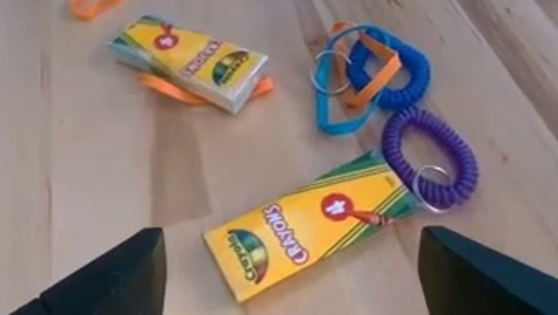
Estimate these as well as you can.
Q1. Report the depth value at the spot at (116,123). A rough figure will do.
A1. 307 mm

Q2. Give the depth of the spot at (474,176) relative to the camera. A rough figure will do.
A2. 266 mm

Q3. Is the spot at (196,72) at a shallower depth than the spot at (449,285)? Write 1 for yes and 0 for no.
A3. 0

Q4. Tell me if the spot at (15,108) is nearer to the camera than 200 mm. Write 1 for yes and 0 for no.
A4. 0

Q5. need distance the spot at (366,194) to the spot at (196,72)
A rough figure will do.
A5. 121 mm

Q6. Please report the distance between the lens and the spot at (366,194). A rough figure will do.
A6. 258 mm

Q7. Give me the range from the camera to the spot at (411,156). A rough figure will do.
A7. 281 mm

